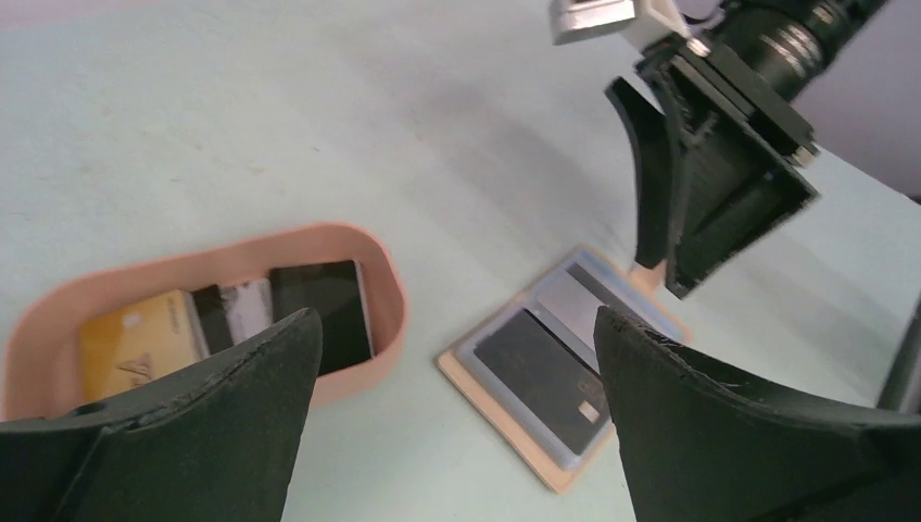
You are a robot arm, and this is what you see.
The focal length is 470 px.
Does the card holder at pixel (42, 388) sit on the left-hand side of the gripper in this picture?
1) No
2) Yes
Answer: 2
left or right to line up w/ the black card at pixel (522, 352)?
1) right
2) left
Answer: 1
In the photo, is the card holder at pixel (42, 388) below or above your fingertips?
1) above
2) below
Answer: 2
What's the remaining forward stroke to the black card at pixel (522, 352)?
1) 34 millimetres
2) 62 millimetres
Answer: 2
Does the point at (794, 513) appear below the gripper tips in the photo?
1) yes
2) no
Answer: 1
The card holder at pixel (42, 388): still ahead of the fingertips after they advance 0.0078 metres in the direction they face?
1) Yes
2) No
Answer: 1
